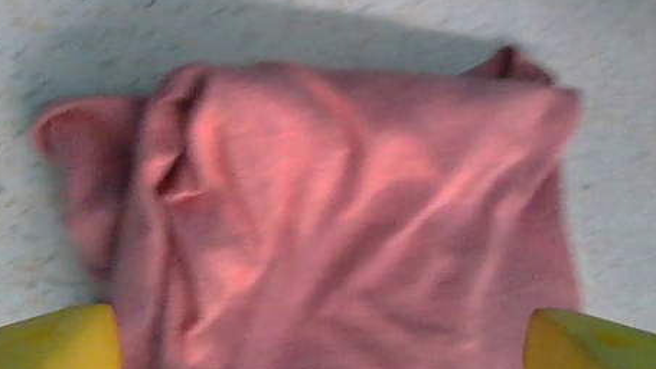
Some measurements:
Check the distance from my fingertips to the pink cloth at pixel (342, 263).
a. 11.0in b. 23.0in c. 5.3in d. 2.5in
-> c.
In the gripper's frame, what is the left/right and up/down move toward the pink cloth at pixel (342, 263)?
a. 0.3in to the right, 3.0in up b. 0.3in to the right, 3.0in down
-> b.
